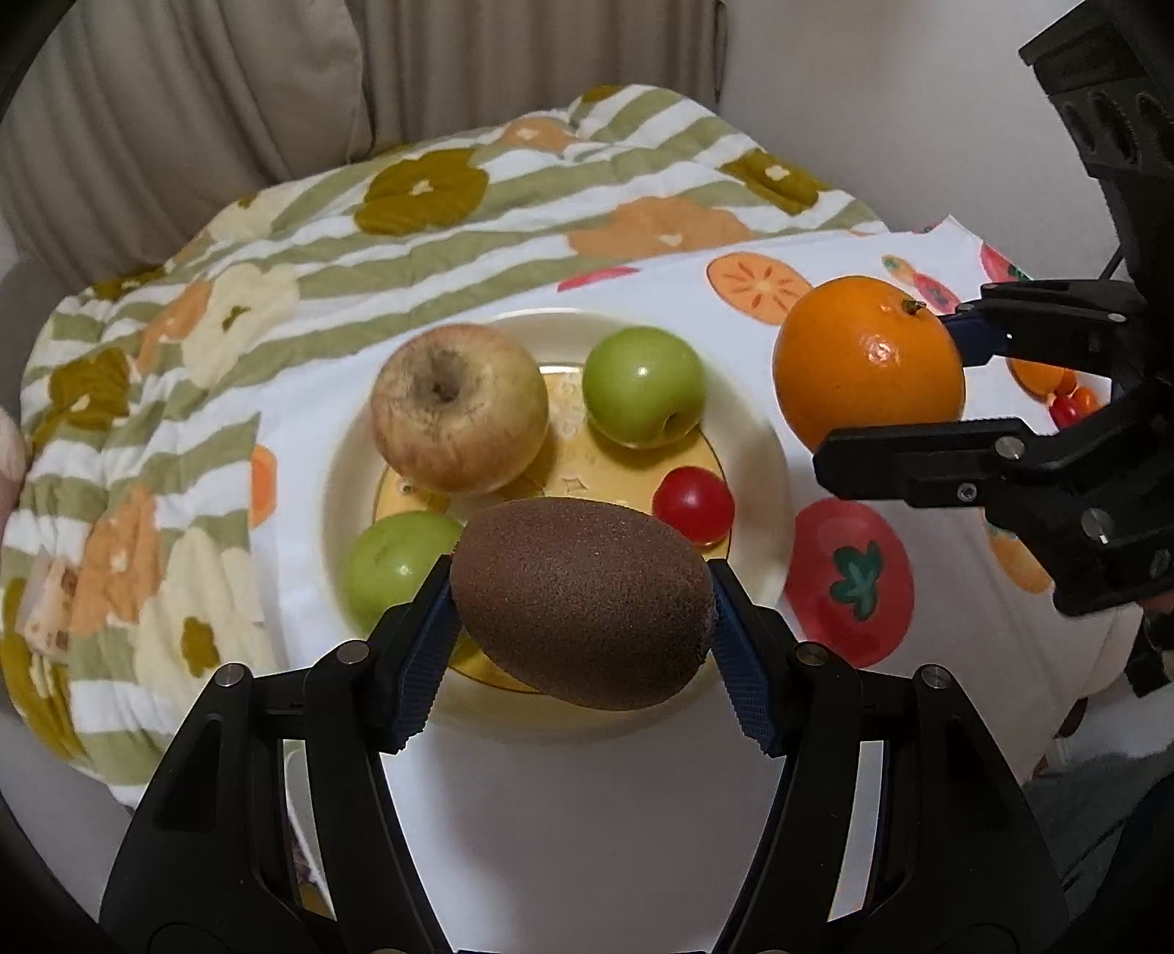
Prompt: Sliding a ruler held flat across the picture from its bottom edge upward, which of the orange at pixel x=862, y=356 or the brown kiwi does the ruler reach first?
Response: the brown kiwi

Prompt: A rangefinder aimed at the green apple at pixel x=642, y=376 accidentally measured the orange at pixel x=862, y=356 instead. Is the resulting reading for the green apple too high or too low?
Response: too low

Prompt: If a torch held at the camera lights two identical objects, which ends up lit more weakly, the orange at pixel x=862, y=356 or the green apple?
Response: the green apple

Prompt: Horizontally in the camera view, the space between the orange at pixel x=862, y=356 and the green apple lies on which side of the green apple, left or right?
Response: right

